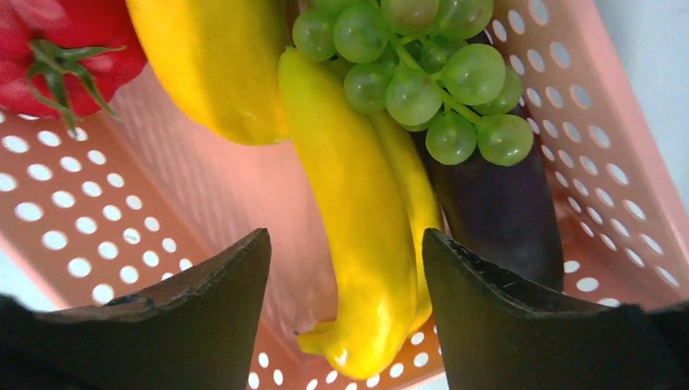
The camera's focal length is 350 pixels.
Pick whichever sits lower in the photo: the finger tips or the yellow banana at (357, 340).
the yellow banana at (357, 340)

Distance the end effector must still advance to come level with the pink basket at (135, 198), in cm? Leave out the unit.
3.7

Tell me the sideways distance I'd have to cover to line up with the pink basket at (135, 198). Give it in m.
0.115 left

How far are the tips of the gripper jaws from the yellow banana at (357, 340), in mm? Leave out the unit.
45

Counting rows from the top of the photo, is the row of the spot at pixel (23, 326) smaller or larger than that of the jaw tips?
larger

